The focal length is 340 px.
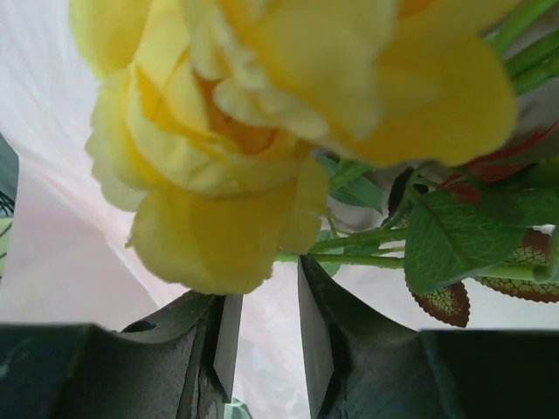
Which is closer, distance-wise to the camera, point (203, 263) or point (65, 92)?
point (203, 263)

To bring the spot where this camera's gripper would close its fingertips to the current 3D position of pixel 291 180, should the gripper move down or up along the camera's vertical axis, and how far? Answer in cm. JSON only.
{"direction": "up", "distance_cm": 2.6}

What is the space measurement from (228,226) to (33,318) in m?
0.370

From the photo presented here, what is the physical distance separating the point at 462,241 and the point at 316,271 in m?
0.047

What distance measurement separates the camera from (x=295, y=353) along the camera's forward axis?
27.1cm

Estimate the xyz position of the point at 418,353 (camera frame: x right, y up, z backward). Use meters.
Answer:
(0.014, -0.015, -0.035)

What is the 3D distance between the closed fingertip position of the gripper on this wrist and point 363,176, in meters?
0.053

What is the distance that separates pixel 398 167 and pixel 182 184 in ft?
0.276

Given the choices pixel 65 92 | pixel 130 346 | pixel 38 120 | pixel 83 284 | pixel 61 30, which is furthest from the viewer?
pixel 83 284

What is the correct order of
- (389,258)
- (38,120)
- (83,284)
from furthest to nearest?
(83,284) → (38,120) → (389,258)

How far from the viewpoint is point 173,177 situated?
60 mm

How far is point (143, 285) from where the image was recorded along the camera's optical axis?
390mm

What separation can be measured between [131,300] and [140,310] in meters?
0.015

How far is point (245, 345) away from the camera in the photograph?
323 millimetres

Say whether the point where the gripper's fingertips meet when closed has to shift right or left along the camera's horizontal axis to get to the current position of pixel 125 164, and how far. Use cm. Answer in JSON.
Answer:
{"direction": "left", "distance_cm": 2.3}

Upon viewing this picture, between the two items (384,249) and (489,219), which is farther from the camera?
(384,249)

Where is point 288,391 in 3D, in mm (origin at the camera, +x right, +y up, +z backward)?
(9, -166, -315)

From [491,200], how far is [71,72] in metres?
0.231

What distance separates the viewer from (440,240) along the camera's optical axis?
0.295ft

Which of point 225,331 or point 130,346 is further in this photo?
point 225,331

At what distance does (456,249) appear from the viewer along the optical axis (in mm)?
85

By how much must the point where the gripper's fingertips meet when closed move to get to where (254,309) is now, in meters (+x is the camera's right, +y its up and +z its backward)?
(-0.016, -0.056, -0.118)

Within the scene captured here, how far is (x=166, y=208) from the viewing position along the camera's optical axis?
0.062 m

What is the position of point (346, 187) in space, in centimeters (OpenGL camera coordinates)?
(2.6, 1.0, -13.4)

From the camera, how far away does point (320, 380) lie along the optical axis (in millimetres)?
80

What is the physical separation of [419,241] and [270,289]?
149 millimetres

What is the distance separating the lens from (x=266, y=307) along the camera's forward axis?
25.2cm
